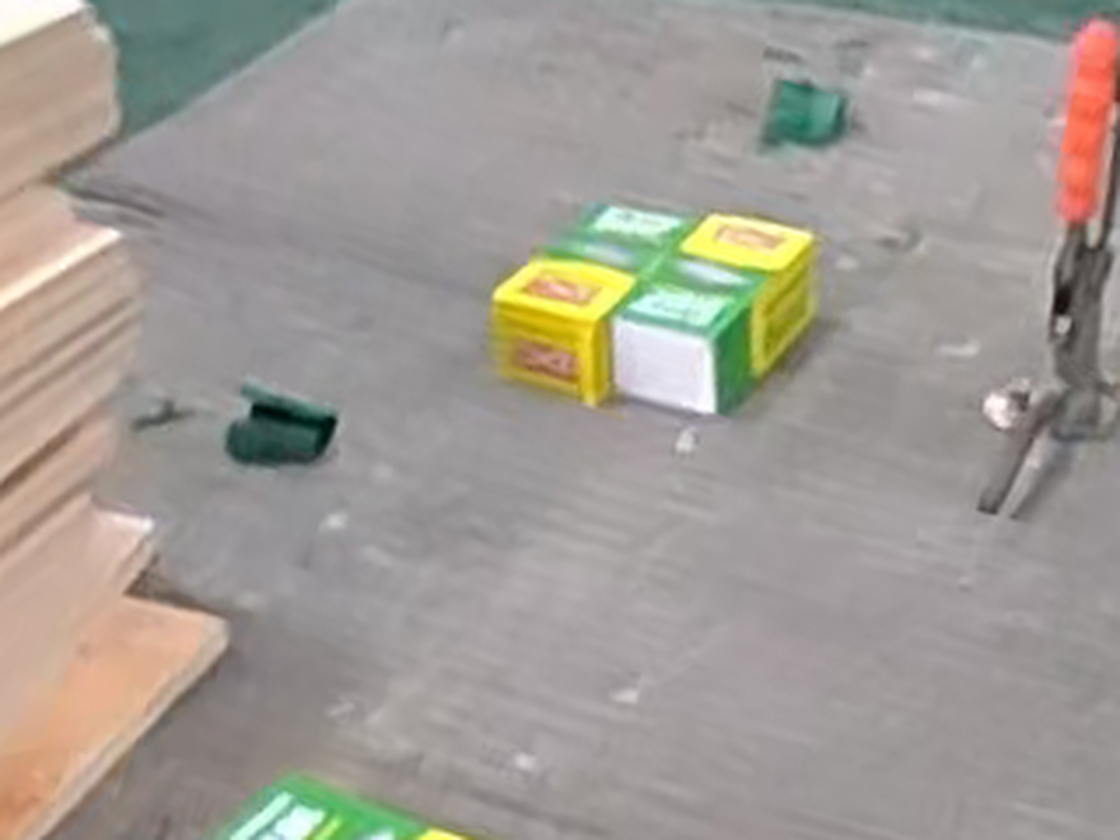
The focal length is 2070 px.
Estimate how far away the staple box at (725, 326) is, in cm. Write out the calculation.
Edge pixels: (796, 227), (634, 401)
Real size ≈ 12.6 cm
Size in the image = √((796 - 634)² + (401 - 227)²) = 238 px
Distance = focal length · real size / size in the image = 2070 · 12.6 / 238 = 109.6 cm
